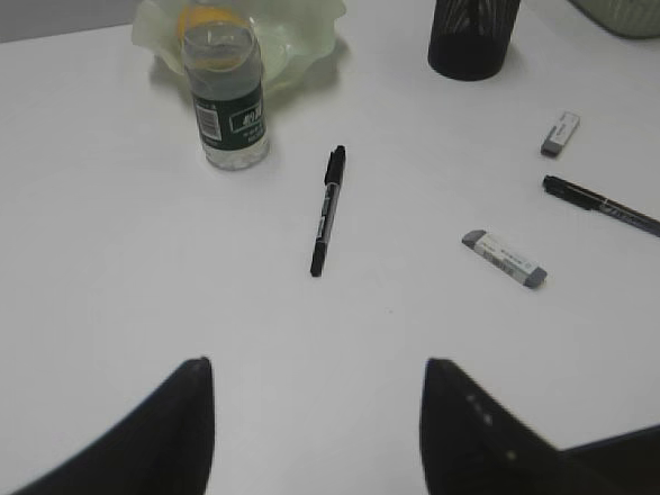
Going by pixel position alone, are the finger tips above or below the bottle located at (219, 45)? below
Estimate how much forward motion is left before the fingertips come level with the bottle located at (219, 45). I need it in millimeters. 339 mm
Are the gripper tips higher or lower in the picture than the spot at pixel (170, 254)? lower
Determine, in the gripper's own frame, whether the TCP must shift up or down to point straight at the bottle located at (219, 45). up
